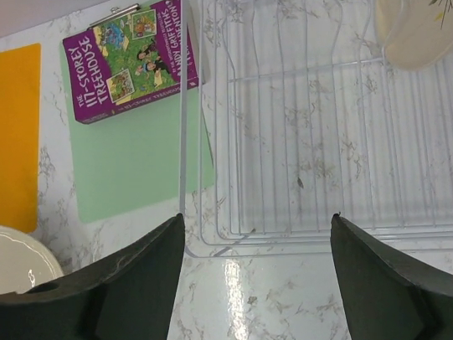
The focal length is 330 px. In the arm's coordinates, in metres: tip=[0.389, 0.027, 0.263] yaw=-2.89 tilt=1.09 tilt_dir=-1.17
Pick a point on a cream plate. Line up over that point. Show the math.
Cream plate: pixel (425, 14)
Spot straight below the gripper: (315, 237)
Gap right in the picture ≈ 0.119 m
Gap up in the picture ≈ 0.194 m
Picture right, in the arm's axes = (cos(yaw), sin(yaw)) = (cos(-2.89), sin(-2.89)) = (-0.969, -0.249)
Picture up, in the arm's axes = (-sin(yaw), cos(yaw)) = (0.249, -0.969)
Move = gap right × picture right + gap up × picture up = 0.119 × (-0.969, -0.249) + 0.194 × (0.249, -0.969) = (-0.067, -0.218) m
New position = tip + move = (0.389, 0.027) + (-0.067, -0.218) = (0.322, -0.191) m
Length of the move = √((-0.067)² + (-0.218)²) = 0.228 m
Lined up before the move (within 0.02 m)? 0.228 ≥ 0.02, so no
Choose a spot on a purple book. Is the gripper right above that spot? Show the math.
Purple book: pixel (124, 61)
Spot straight below the gripper: (315, 237)
Gap right in the picture ≈ -0.254 m
Gap up in the picture ≈ 0.247 m
Picture right, in the arm's axes = (cos(yaw), sin(yaw)) = (cos(-2.89), sin(-2.89)) = (-0.969, -0.249)
Picture up, in the arm's axes = (-sin(yaw), cos(yaw)) = (0.249, -0.969)
Move = gap right × picture right + gap up × picture up = -0.254 × (-0.969, -0.249) + 0.247 × (0.249, -0.969) = (0.308, -0.176) m
New position = tip + move = (0.389, 0.027) + (0.308, -0.176) = (0.697, -0.149) m
Length of the move = √(0.308² + (-0.176)²) = 0.355 m
Lined up (within 0.02 m)? 0.355 ≥ 0.02, so no
